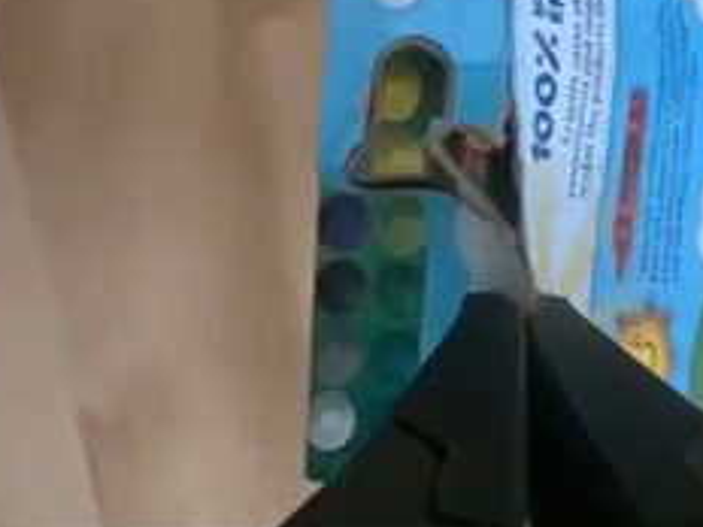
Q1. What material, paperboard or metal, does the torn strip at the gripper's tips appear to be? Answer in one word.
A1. Paperboard

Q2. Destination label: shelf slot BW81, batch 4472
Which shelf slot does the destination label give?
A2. The label gives shelf slot BW81.

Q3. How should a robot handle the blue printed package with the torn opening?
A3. Grip it gently and keep it level so it doesn't tear further or spill its contents.

Q4. Find the depth of the spot at (583, 162).
A4. Roughly 13 centimeters

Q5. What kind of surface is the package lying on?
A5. A light wood-look surface

